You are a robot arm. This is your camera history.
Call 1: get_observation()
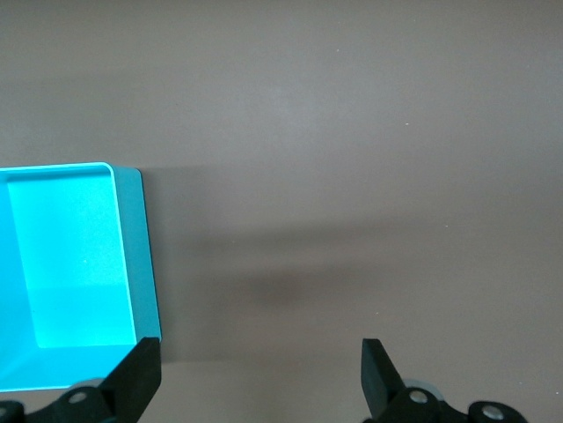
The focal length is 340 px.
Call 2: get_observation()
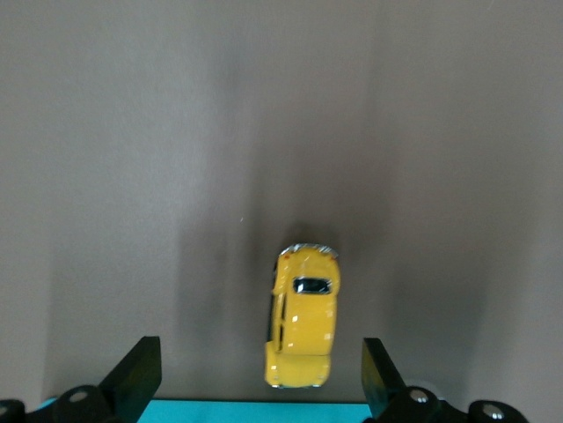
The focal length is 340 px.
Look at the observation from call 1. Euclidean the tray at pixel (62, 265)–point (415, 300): 0.597 m
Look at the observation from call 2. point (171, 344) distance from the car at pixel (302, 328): 0.102 m
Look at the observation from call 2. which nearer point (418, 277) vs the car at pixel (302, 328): the car at pixel (302, 328)
